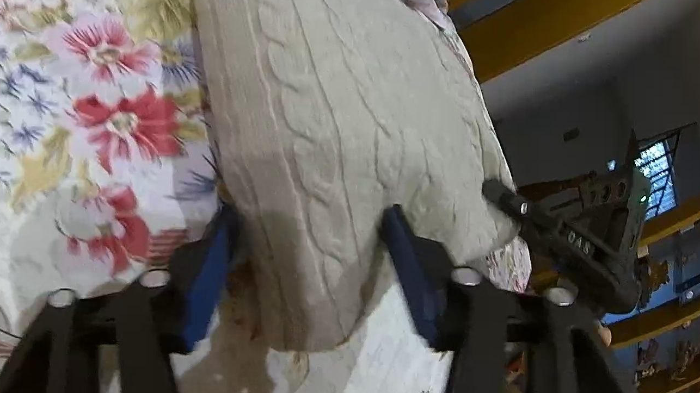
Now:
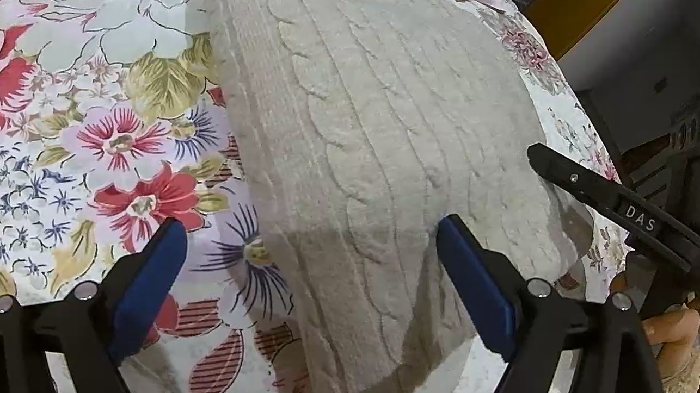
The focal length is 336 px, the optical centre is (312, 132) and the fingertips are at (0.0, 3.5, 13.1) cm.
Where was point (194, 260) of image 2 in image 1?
[169, 186]
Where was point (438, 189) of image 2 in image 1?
[383, 165]
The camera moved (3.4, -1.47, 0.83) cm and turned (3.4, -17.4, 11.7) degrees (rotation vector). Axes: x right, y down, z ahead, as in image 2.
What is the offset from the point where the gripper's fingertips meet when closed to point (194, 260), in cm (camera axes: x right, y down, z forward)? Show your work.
Match in image 1: (169, 186)
Lens distortion: large, but it mostly cancels out here
Without the rotation = (169, 186) rotated by (-3.4, 17.4, -11.7) degrees = (292, 218)
Disparity in x = 292 - 194 = 98 px
Pixels from centre = 292 - 312 = -20 px
Depth = (focal length * move right - pixels from centre * move ahead) / disparity = (336 * 3.4 - (-20) * 0.83) / 98 = (1142.4 - (-16.6)) / 98 = 1159 / 98 = 11.8 cm
Right of the camera ≈ -4.6 cm
Down from the camera ≈ 5.0 cm
From the fingertips = (right, down, depth) - fingertips = (-4.6, 5.0, 11.8) - (0.0, 3.5, 13.1) = (-4.6, 1.5, -1.3) cm
Is that point where the fingertips would close? maybe
